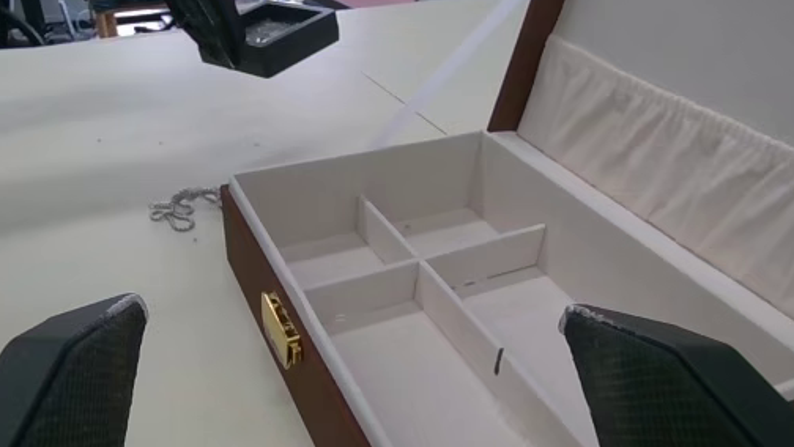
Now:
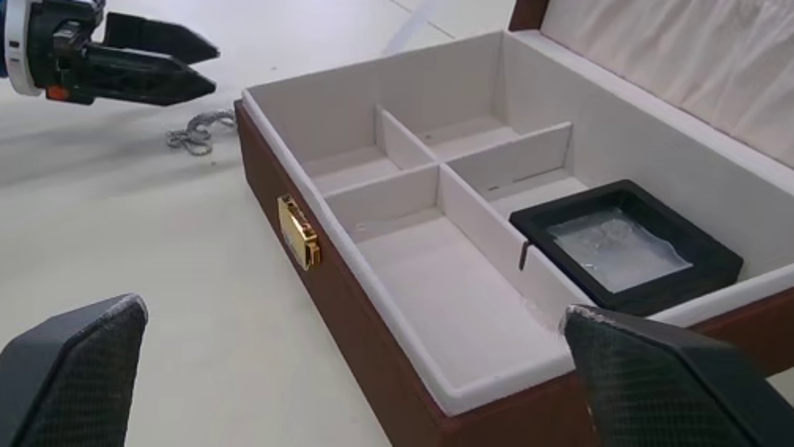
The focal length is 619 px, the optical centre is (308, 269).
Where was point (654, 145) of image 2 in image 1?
[623, 256]
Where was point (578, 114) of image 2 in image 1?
[552, 217]
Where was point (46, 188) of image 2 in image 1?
[25, 257]
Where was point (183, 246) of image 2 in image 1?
[162, 328]
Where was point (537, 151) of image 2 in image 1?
[513, 252]
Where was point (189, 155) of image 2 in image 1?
[172, 229]
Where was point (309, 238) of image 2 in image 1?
[292, 338]
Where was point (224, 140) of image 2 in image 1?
[207, 217]
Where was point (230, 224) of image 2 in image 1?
[210, 306]
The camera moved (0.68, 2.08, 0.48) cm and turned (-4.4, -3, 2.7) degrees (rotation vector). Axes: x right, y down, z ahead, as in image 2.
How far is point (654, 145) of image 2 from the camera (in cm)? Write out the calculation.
Match in image 1: (623, 256)
Lens distortion: small
Corrected for the turn = (623, 256) rotated by (4.4, 3, -2.7) degrees = (665, 191)
Disparity in y = 191 - 145 = 46 px
Pixels from centre = 191 - 269 = -78 px
Depth = (focal length * move down - pixels from centre * move ahead) / disparity = (619 * 2.08 - (-78) * 0.48) / 46 = (1287.52 - (-37.44)) / 46 = 1324.96 / 46 = 28.8 cm
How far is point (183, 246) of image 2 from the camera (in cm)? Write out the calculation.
Match in image 1: (162, 328)
Lens distortion: small
Corrected for the turn = (162, 328) rotated by (4.4, 3, -2.7) degrees = (198, 286)
Disparity in y = 286 - 246 = 40 px
Pixels from centre = 286 - 269 = 17 px
Depth = (focal length * move down - pixels from centre * move ahead) / disparity = (619 * 2.08 - 17 * 0.48) / 40 = (1287.52 - 8.16) / 40 = 1279.36 / 40 = 32.0 cm
